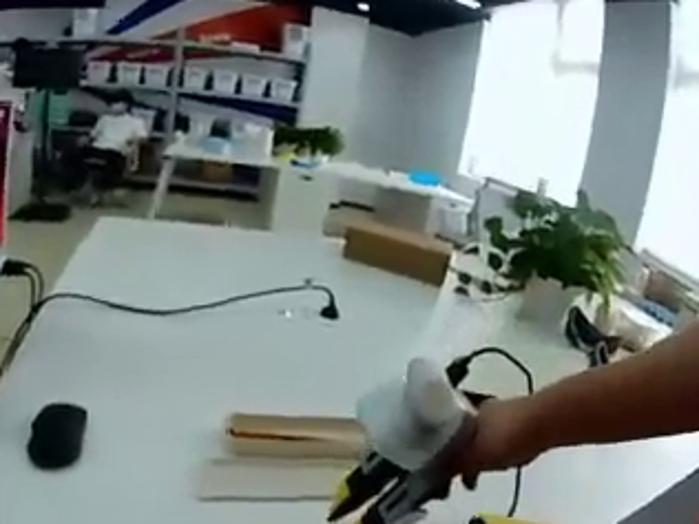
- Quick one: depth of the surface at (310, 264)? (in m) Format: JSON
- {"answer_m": 1.212}
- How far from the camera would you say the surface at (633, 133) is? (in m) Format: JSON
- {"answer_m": 2.625}
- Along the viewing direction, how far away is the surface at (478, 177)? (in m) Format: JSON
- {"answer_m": 4.567}
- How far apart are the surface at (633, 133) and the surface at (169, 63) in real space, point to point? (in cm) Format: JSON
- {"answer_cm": 521.0}
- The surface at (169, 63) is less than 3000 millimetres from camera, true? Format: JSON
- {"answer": false}
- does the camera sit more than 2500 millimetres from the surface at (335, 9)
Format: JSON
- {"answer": true}
